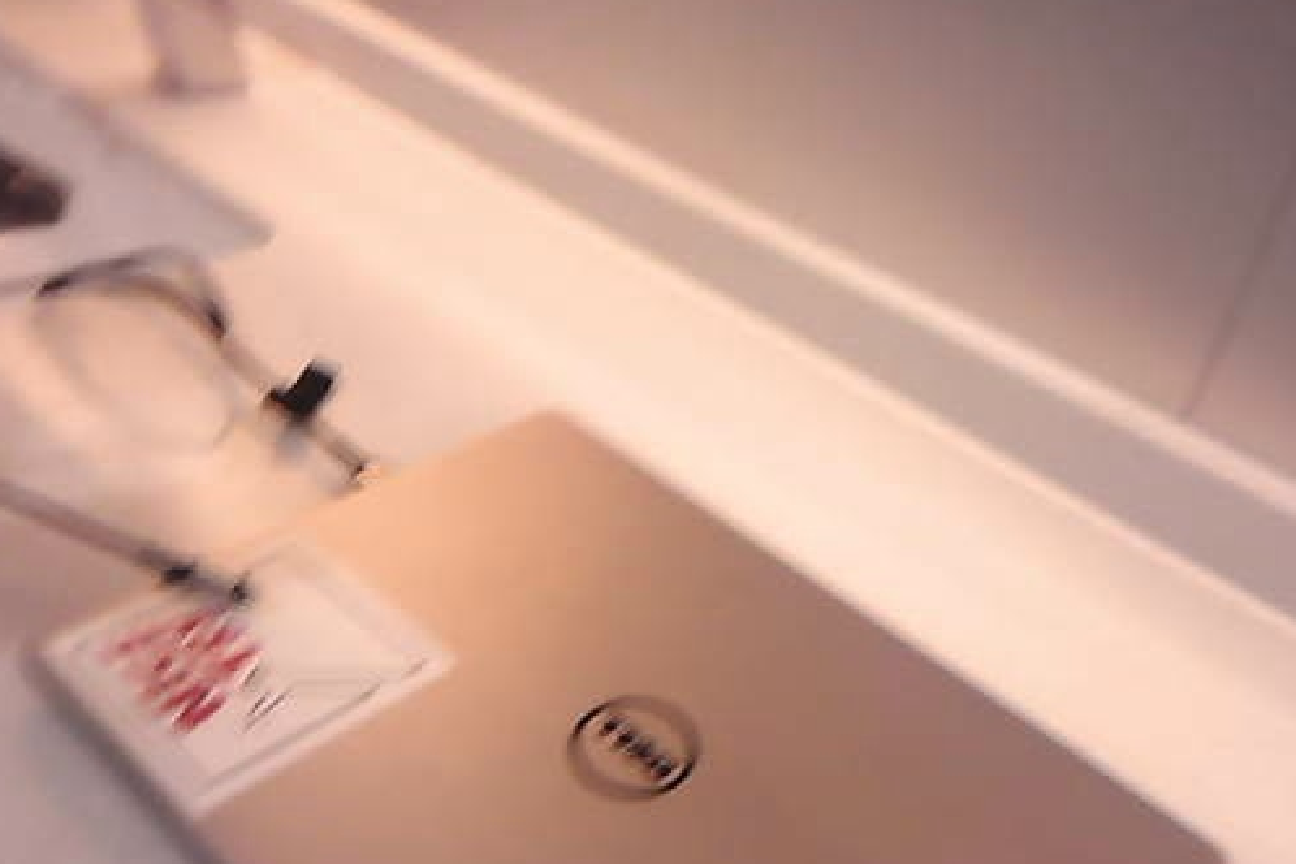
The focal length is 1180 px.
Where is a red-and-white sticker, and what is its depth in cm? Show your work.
Position in the image: (243, 659)
Opposite edges: (110, 737), (369, 588)
Span in the image = √((369 − 110)² + (737 − 588)²) = 299 px
Physical span ≈ 9.3 cm
Distance from the camera = focal length × physical span ÷ span in the image = 1180 × 9.3 ÷ 299 = 36.7 cm
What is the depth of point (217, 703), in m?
0.367
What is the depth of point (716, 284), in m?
0.656
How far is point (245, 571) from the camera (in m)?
0.413
